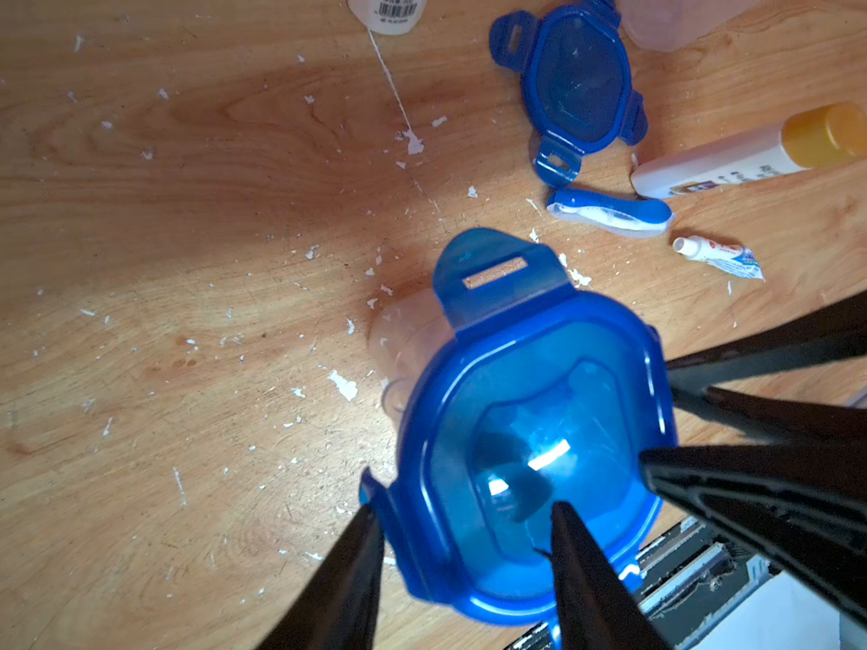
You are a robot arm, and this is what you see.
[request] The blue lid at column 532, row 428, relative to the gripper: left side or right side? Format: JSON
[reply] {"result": "right"}
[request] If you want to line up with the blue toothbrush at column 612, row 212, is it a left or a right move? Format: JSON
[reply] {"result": "right"}
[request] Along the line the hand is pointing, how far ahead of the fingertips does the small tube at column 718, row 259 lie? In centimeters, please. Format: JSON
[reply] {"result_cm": 21.9}
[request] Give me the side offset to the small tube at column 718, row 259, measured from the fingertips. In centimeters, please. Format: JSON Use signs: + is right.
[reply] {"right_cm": 20.3}
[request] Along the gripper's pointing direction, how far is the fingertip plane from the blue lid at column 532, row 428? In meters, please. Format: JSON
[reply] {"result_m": 0.011}
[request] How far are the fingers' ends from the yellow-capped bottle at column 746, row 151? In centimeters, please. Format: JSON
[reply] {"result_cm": 22.7}
